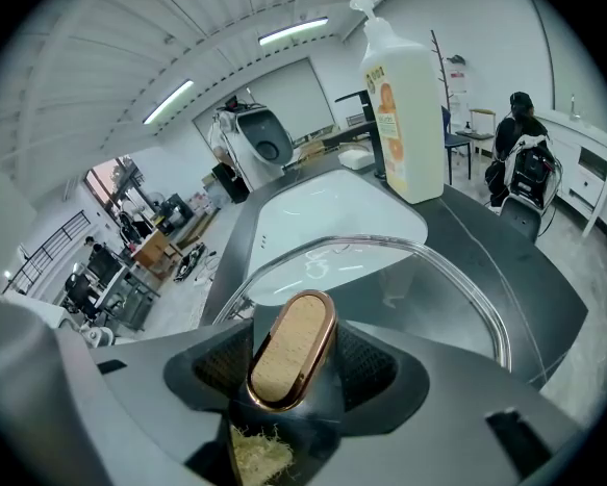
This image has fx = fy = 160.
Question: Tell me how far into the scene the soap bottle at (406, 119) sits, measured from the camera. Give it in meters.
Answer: approx. 0.145 m

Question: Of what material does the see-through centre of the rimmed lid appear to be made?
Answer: It appears to be made of clear glass.

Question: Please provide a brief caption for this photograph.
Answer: Robot gripper at a kitchen sink

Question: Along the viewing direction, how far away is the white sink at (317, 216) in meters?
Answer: approx. 0.330 m

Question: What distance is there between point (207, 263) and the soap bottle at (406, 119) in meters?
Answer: approx. 2.602 m

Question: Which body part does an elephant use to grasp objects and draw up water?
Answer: An elephant uses its trunk.

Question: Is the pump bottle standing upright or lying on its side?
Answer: The pump bottle is standing upright.

